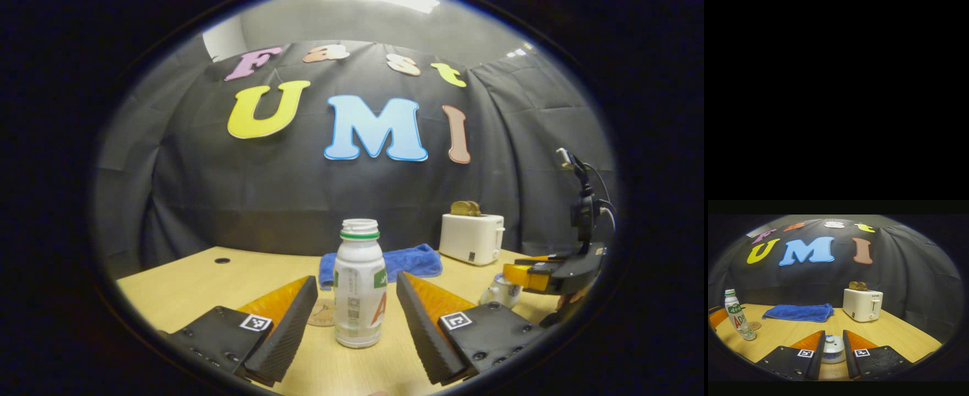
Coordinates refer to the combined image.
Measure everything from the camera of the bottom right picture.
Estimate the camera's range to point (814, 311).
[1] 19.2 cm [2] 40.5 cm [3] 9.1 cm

2

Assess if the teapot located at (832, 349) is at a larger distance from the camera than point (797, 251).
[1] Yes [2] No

2

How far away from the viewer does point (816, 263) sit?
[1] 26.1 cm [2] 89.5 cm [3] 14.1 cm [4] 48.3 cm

4

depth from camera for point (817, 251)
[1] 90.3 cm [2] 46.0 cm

2

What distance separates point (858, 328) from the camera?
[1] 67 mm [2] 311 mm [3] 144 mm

2

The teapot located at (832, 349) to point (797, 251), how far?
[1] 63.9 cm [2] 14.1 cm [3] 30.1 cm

1

